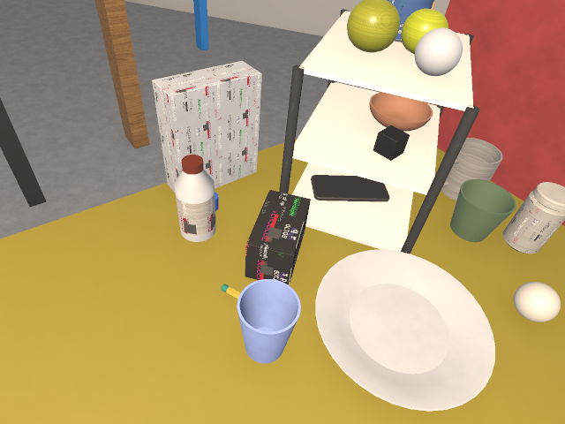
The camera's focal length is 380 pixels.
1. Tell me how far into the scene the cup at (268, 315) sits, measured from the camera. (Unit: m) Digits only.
0.499
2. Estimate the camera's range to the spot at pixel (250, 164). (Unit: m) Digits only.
0.735
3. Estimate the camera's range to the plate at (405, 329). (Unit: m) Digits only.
0.529
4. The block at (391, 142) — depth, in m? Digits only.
0.571
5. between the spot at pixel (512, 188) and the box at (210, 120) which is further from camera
spot at pixel (512, 188)
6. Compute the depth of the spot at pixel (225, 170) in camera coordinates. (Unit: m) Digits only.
0.703
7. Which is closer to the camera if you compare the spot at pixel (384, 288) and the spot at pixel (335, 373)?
spot at pixel (335, 373)
